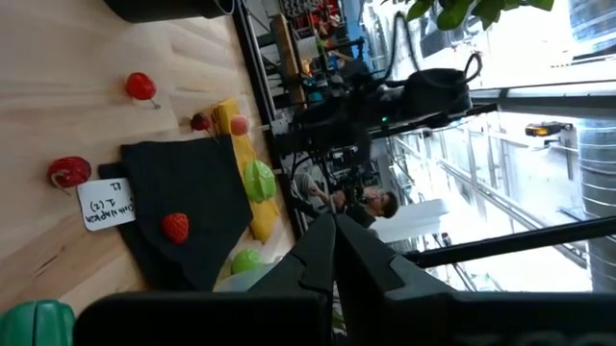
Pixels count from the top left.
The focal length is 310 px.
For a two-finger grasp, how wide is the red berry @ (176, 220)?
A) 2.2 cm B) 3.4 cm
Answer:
A)
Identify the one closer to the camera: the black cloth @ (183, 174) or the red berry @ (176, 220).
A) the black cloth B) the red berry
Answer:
B)
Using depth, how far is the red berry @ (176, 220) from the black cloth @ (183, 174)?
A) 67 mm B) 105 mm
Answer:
A)
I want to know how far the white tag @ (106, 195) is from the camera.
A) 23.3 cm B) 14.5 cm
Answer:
A)
